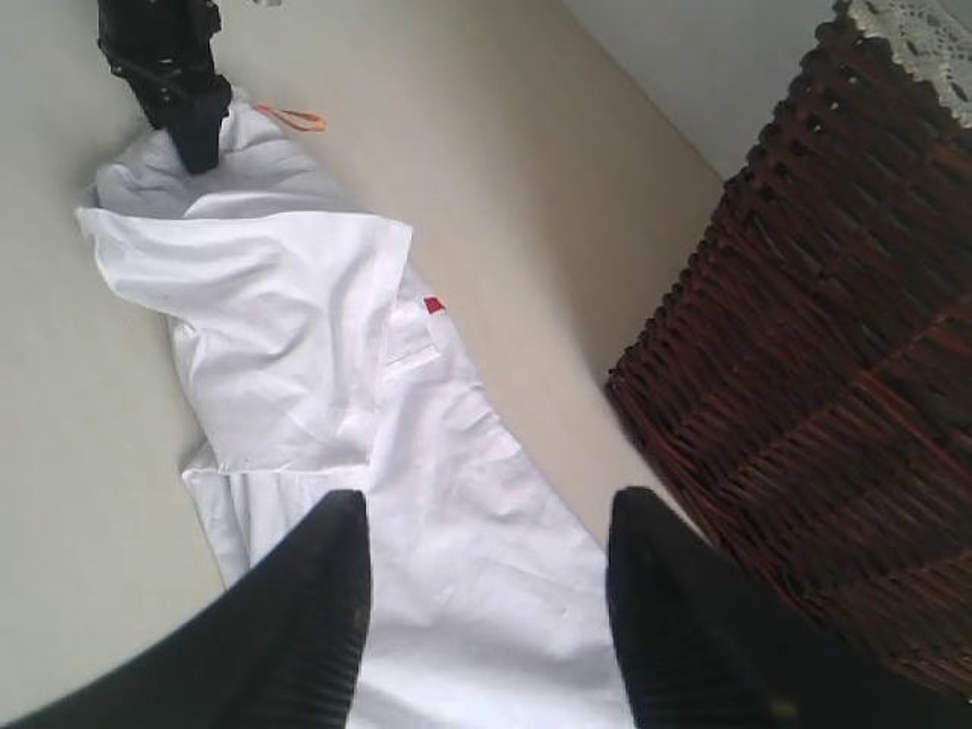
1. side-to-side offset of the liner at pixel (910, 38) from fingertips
Right: 15.7cm
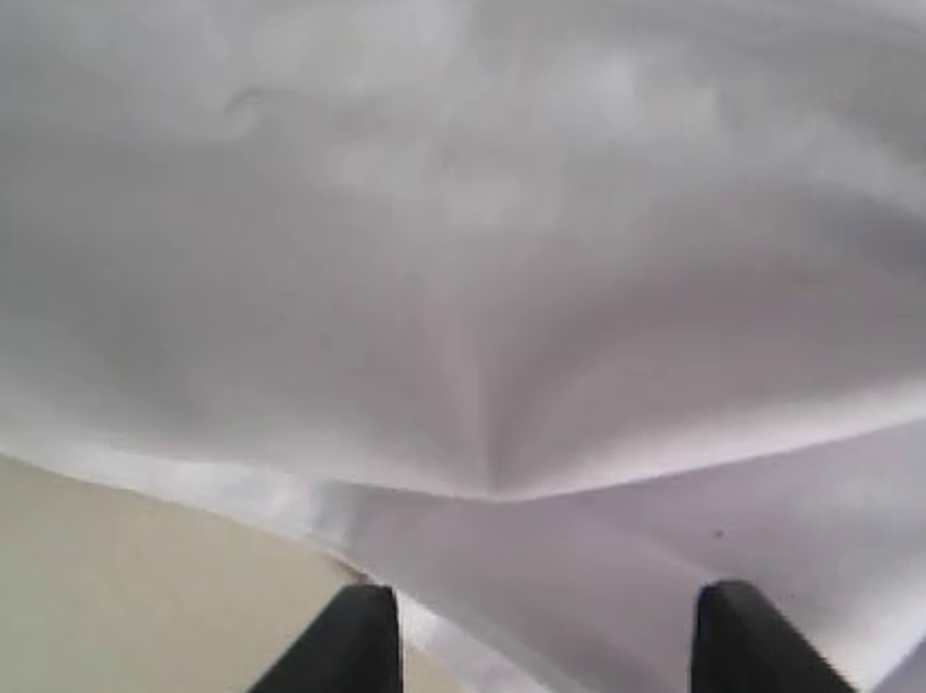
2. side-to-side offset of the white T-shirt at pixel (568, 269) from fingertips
Right: 0.5cm
